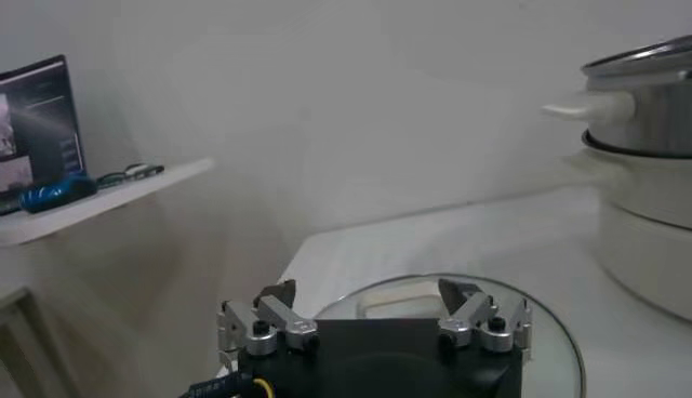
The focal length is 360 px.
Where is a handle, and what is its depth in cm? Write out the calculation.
Position in the image: (609, 107)
Edges: (542, 108), (635, 108)
Span in pixels = 635 - 542 = 93 px
True span ≈ 7.6 cm
Depth = focal length · true span / span in pixels = 360 · 7.6 / 93 = 29.4 cm
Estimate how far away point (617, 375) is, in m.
0.267
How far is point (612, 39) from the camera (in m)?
0.572
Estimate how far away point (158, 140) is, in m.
0.741
